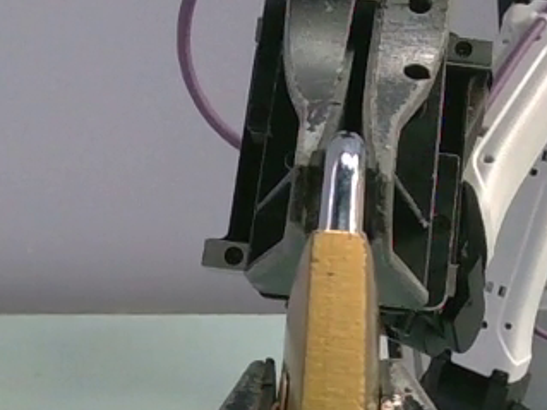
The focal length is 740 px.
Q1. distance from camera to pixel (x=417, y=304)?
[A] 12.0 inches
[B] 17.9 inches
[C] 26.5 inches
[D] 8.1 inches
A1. D

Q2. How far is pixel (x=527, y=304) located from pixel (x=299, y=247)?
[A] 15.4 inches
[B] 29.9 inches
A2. A

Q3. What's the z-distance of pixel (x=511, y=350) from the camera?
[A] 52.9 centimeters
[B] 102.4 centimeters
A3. A

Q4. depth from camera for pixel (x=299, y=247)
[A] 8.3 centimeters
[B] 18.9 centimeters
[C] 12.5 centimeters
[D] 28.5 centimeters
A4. B

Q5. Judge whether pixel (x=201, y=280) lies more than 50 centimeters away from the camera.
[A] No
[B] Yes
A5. B

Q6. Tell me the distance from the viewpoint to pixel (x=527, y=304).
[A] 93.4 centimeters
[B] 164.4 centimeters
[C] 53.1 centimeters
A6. C

